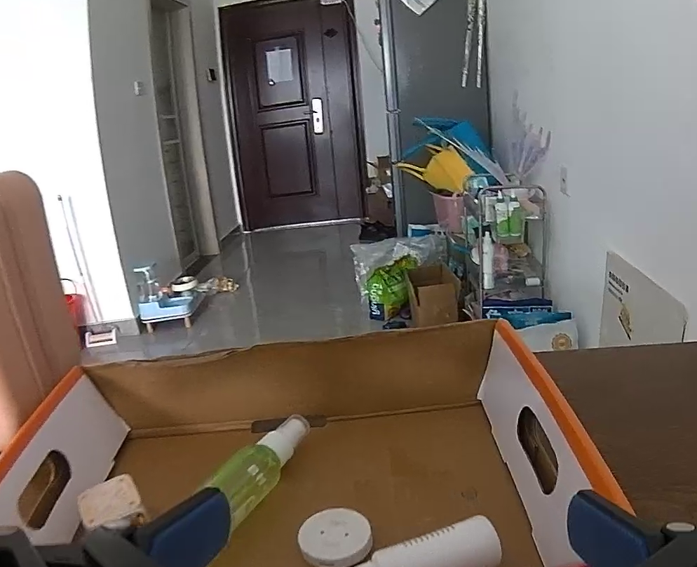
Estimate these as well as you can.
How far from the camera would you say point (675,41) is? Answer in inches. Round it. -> 33 in, roughly.
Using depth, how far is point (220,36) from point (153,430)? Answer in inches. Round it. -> About 182 in.
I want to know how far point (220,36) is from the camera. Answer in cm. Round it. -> Somewhere near 423 cm.
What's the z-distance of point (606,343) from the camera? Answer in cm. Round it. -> Roughly 128 cm from the viewpoint.
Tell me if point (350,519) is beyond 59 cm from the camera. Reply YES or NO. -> NO
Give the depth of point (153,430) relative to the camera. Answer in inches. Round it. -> Somewhere near 15 in.
